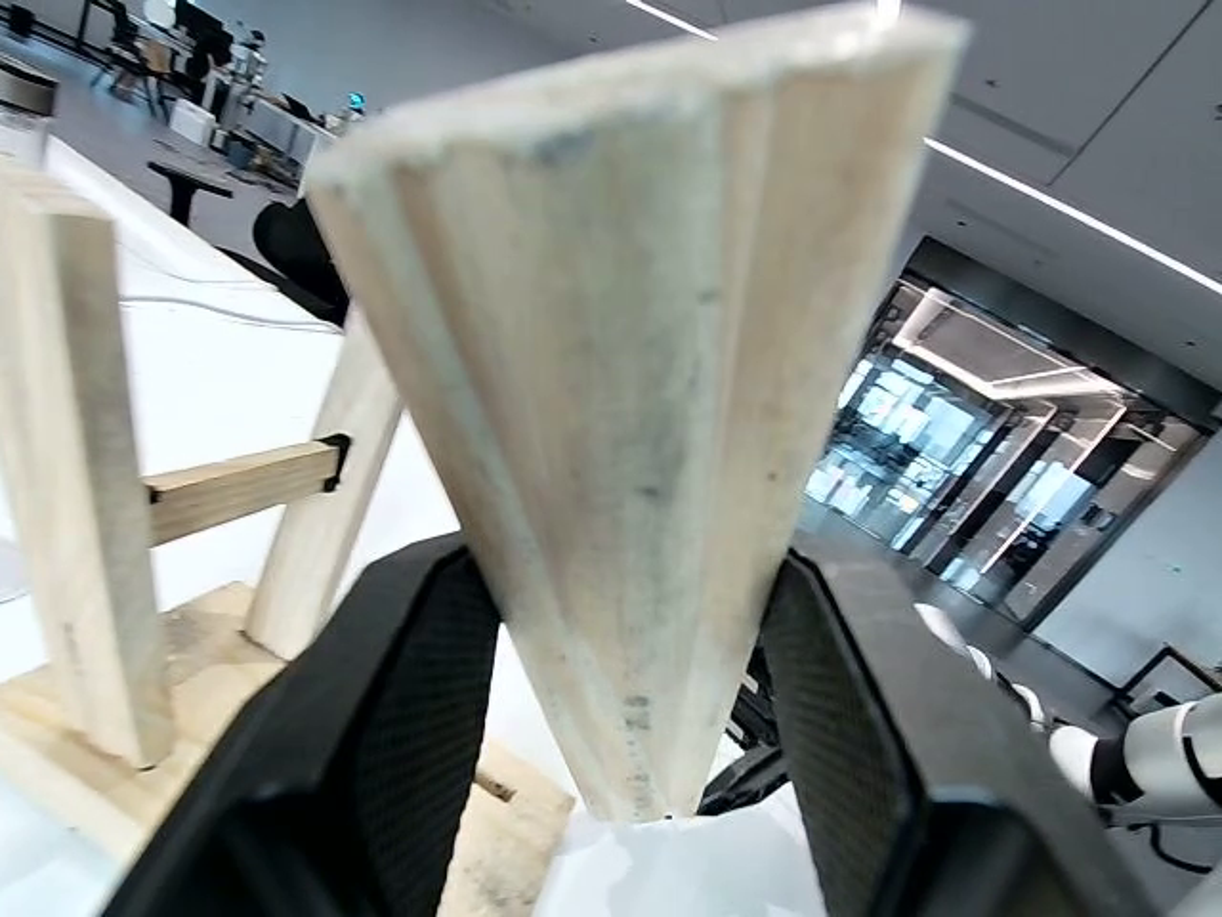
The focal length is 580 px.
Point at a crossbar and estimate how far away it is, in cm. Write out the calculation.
Pixel: (239, 490)
Opposite edges: (244, 456), (256, 512)
Span in the image = √((256 − 244)² + (512 − 456)²) = 57 px
Physical span ≈ 2.4 cm
Depth = focal length × physical span / span in the image = 580 × 2.4 / 57 = 24.4 cm
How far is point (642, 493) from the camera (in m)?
0.064
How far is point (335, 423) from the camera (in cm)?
28.3
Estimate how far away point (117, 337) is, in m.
0.156
